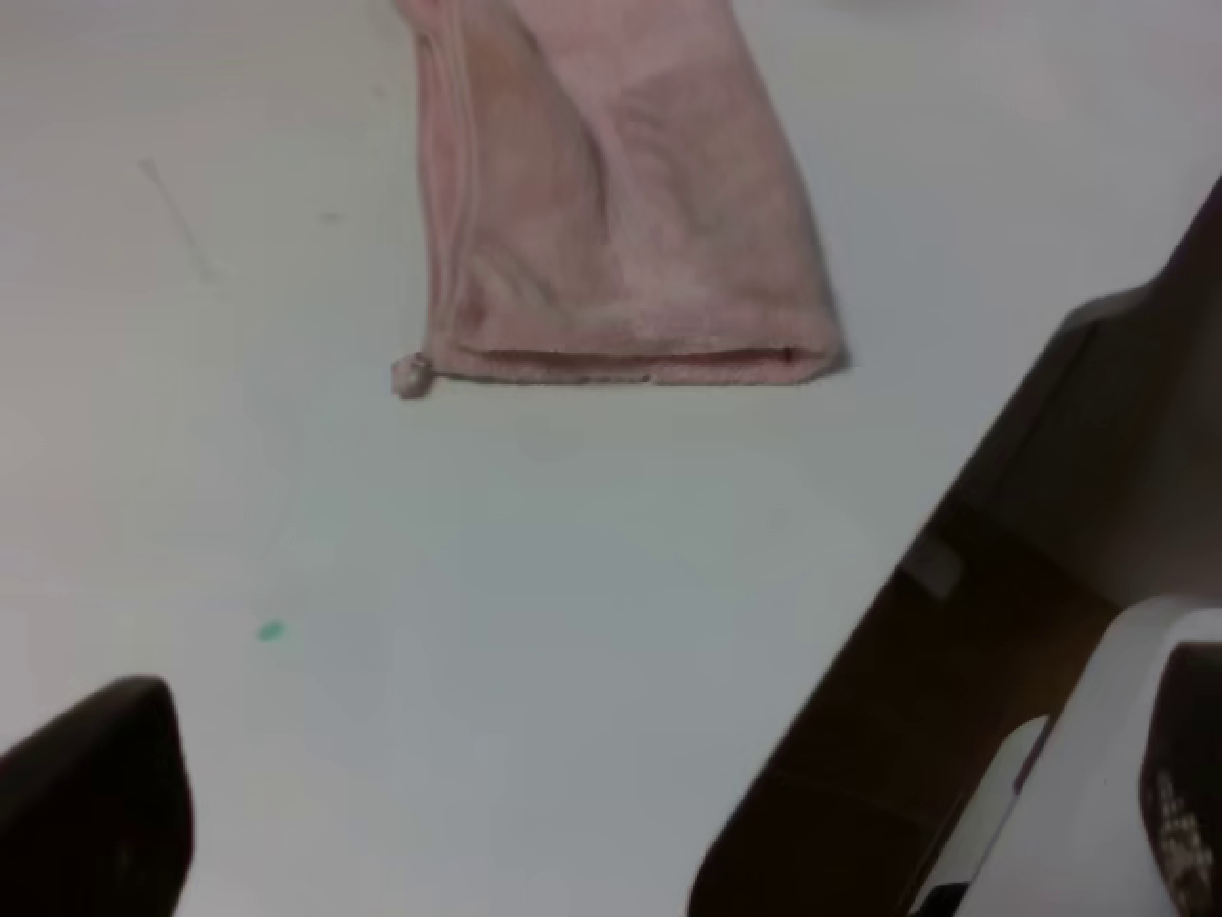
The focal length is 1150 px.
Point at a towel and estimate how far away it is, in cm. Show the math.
Location: (617, 214)
Edge pixels: (424, 198), (804, 198)
Size in pixels = 804 - 424 = 380 px
Real size ≈ 17.0 cm
Distance = focal length * real size / size in pixels = 1150 * 17.0 / 380 = 51.4 cm
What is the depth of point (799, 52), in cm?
62.6
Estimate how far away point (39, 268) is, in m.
0.495
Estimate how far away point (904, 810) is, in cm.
117.0
